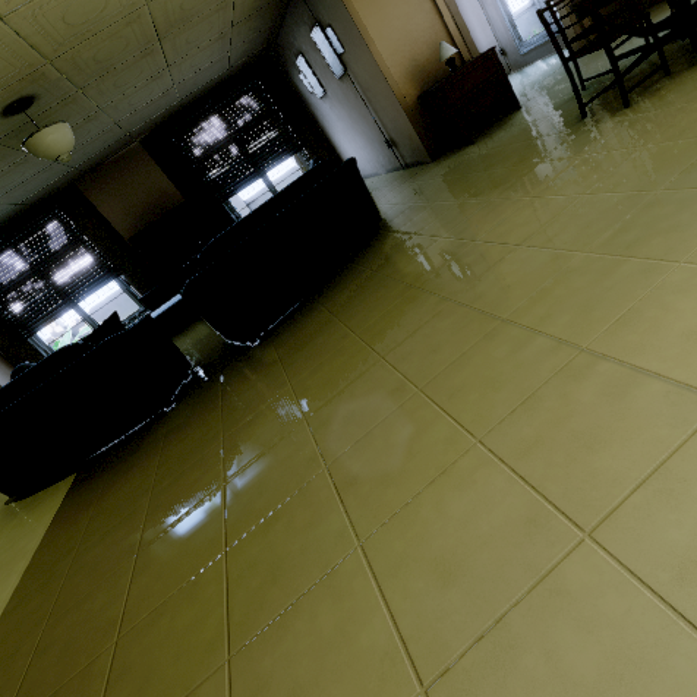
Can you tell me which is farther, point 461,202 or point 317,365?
point 461,202

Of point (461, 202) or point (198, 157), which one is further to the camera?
point (198, 157)

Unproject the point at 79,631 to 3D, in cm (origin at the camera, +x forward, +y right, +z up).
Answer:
(217, -111, -119)

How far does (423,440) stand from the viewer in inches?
67.7

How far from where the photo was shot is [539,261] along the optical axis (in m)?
2.23

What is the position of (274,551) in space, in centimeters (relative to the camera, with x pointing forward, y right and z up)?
(177, -25, -73)

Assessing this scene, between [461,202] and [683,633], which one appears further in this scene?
[461,202]

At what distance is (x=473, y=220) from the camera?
3.32 metres

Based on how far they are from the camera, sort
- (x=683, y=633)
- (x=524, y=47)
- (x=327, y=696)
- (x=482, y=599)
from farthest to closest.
(x=524, y=47) > (x=327, y=696) > (x=482, y=599) > (x=683, y=633)

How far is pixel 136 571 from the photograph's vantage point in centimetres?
228

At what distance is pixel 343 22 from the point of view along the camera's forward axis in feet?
18.9

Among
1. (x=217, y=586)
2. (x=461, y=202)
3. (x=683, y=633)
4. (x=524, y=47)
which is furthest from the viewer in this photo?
(x=524, y=47)

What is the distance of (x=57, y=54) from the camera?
4230 mm

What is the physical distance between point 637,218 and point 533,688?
1902 millimetres

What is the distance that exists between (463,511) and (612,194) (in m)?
1.93

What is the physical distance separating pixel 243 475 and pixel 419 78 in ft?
18.4

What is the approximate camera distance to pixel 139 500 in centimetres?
294

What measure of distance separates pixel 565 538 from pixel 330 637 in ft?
2.27

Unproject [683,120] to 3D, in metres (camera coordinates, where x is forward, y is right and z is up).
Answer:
(2.49, 1.97, 1.34)

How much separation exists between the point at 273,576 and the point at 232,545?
363 millimetres

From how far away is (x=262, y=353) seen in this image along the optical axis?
3.81 meters

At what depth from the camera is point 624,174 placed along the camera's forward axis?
2405mm

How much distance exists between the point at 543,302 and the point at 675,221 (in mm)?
626
